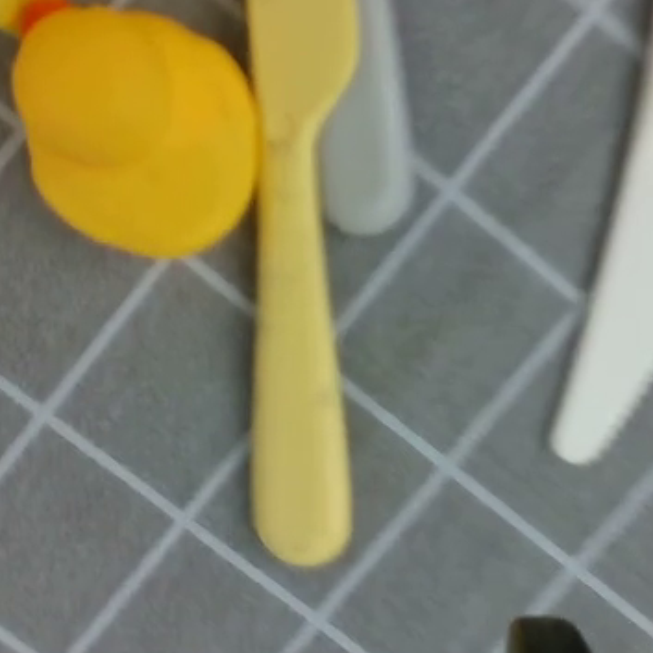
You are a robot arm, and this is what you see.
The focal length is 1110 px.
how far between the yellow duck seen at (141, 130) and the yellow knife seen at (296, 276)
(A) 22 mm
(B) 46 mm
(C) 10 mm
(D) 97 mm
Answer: (B) 46 mm
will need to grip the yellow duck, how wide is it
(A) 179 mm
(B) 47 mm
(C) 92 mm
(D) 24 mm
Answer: (B) 47 mm
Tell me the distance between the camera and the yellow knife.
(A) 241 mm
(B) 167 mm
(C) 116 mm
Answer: (A) 241 mm
